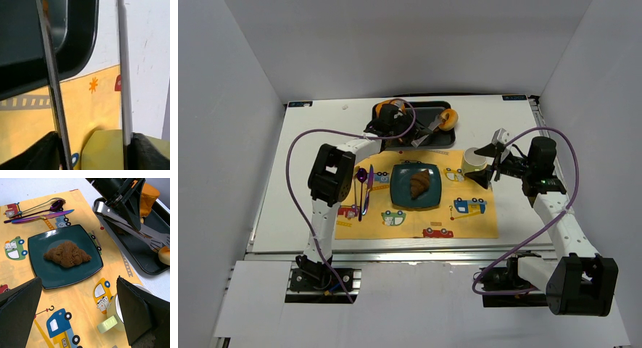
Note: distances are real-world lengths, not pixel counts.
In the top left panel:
[INFO] the spot at column 111, row 88 to the spot at column 98, row 104 straight line: 34 mm
[INFO] lens-to-spot at column 111, row 88 distance: 361 mm
[INFO] the spot at column 128, row 153 depth from viewpoint: 132 mm
[INFO] depth reading for the spot at column 26, row 94: 230 mm
[INFO] the spot at column 140, row 149 camera distance: 114 mm
